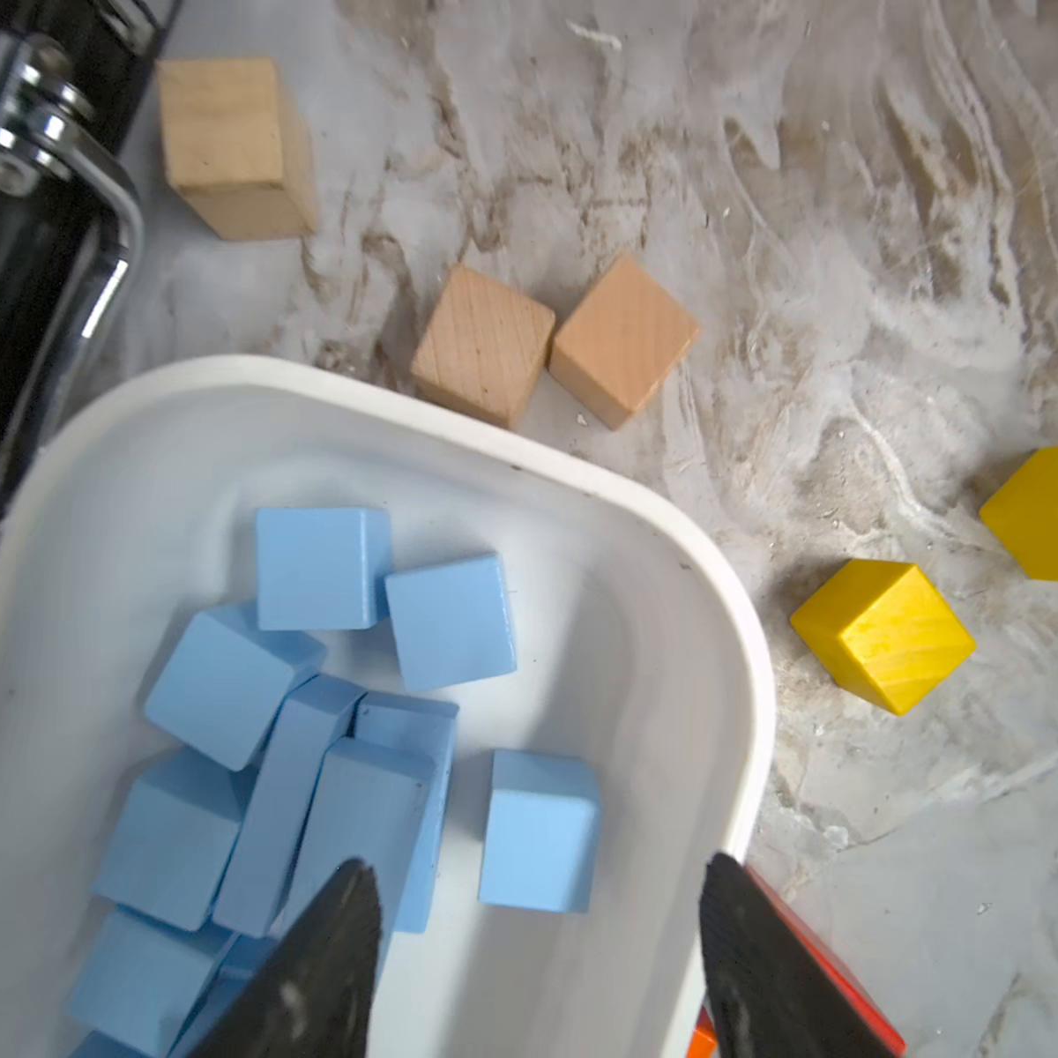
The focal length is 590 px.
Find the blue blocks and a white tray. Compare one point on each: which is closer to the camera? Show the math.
Blue blocks: pixel (324, 566), depth ≈ 15.3 cm
White tray: pixel (739, 641), depth ≈ 12.5 cm
Compare the depths: 12.5 < 15.3
Closer: white tray
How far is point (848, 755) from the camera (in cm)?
19.3
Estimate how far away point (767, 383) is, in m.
0.19
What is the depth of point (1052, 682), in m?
0.20
